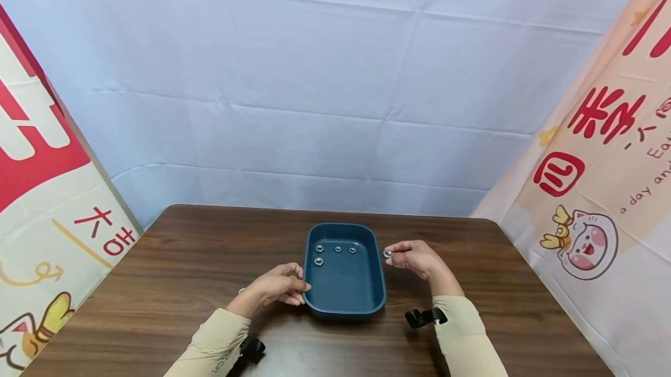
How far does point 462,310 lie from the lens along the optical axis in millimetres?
398

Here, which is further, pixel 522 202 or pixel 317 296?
pixel 522 202

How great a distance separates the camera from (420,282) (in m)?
0.58

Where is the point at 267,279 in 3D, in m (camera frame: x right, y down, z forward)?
(-0.111, 0.181, 0.445)

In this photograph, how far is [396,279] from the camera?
58.6 cm

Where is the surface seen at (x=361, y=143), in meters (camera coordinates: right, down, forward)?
(0.078, -0.121, 0.608)

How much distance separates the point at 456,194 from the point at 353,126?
1.280ft

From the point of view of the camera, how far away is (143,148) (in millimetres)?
635

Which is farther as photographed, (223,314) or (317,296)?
(317,296)

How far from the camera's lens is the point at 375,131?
1.908 ft

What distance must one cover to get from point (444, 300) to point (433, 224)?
1.307ft

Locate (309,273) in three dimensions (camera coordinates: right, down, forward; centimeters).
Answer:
(-4.7, 22.1, 58.6)

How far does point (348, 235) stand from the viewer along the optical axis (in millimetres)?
659

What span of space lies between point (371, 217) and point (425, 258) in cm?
35.1

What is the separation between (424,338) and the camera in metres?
0.48

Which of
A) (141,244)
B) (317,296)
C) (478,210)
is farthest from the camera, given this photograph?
(478,210)

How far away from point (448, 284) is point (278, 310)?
33.8 centimetres

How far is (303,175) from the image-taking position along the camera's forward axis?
68.6 centimetres

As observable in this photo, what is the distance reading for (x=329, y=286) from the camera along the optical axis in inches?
22.01

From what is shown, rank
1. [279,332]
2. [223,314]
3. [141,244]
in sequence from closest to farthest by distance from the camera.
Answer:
1. [223,314]
2. [279,332]
3. [141,244]

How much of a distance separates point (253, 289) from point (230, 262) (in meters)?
0.22

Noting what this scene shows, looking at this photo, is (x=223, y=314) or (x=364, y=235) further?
(x=364, y=235)

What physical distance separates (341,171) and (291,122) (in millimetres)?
193
